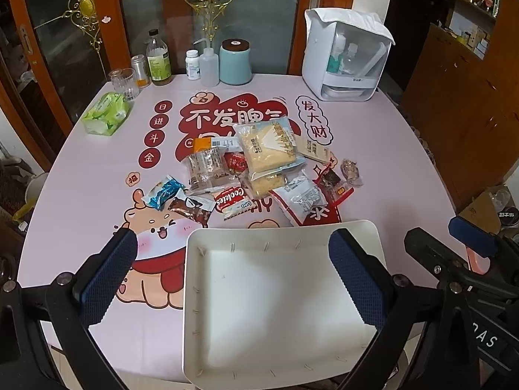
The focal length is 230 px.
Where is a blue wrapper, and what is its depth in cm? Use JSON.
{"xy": [167, 189], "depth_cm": 44.8}
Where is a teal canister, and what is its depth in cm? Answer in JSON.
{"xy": [235, 64], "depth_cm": 65.8}
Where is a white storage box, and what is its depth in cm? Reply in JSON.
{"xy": [332, 29], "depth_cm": 48.8}
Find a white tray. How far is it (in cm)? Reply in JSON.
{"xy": [272, 317], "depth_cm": 30.9}
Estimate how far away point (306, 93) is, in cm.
70.4
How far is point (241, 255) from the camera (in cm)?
37.9
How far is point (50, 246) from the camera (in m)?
0.361
